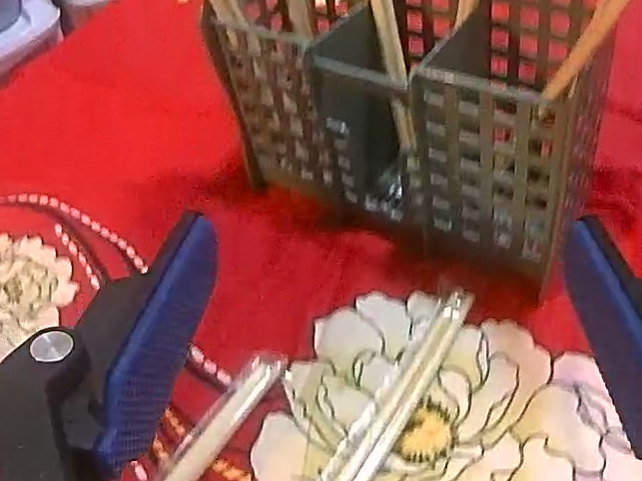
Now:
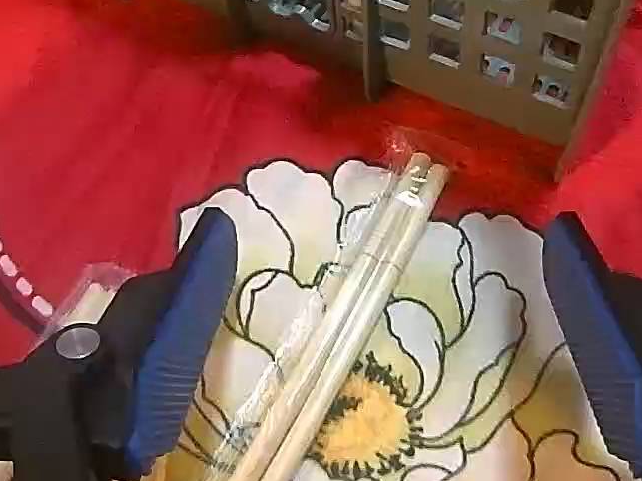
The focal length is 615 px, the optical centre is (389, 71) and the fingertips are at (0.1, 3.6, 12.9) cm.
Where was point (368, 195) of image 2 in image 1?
[426, 311]
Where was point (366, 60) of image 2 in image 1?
[425, 235]
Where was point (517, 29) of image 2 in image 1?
[509, 218]
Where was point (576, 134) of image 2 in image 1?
[547, 273]
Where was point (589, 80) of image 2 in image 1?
[550, 243]
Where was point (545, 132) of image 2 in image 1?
[530, 273]
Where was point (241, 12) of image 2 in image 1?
[345, 206]
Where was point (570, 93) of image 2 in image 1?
[541, 251]
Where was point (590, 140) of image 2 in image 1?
[560, 278]
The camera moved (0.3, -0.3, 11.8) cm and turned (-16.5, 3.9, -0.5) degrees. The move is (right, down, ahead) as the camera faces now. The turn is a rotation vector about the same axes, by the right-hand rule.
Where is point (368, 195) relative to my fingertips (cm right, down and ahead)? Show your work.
In image 1: (426, 311)
Lens distortion: too large to triangulate
Depth ≈ 15.3 cm
Right of the camera = (x - centre x) * depth / focal length = (368 - 389) * 15.3 / 615 = -0.5 cm
Down from the camera = (y - centre y) * depth / focal length = (195 - 71) * 15.3 / 615 = 3.1 cm
Offset = (right, down, depth) - fingertips = (-0.5, 3.1, 15.3) - (0.1, 3.6, 12.9) = (-0.6, -0.5, 2.4) cm
Would the fingertips close on that exact spot? no
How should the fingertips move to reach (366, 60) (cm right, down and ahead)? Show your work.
In image 1: (425, 235)
Lens distortion: small
Without the rotation = (425, 235) rotated by (16.5, -3.9, 0.5) degrees = (382, 54)
Shift in x = 382 - 366 = 16 px
Pixels from centre = 382 - 389 = -7 px
Depth = (focal length * move right - pixels from centre * move ahead) / shift = (615 * 0.3 - (-7) * 11.8) / 16 = (184.5 - (-82.6)) / 16 = 267.1 / 16 = 16.7 cm
Right of the camera = (x - centre x) * depth / focal length = (366 - 389) * 16.7 / 615 = -0.6 cm
Down from the camera = (y - centre y) * depth / focal length = (60 - 71) * 16.7 / 615 = -0.3 cm
Offset = (right, down, depth) - fingertips = (-0.6, -0.3, 16.7) - (0.1, 3.6, 12.9) = (-0.7, -3.9, 3.8) cm
Would the fingertips close on that exact spot? no
